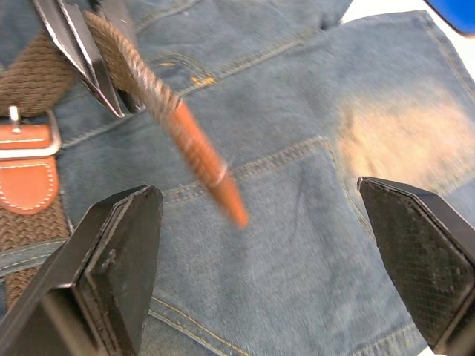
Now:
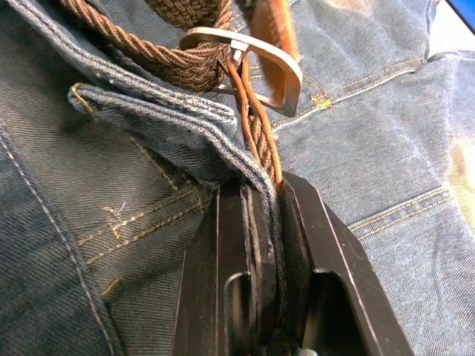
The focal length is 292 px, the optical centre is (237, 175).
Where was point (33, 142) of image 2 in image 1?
out of view
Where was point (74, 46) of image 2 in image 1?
out of view
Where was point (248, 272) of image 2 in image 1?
on the gripper
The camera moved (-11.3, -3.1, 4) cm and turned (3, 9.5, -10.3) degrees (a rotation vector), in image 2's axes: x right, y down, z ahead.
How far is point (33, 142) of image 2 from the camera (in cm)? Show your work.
Same point in image 1: out of view, so can't triangulate
Estimated depth ~ 10.6 cm
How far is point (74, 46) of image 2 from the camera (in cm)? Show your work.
Same point in image 1: out of view, so can't triangulate
Estimated depth ~ 7.2 cm
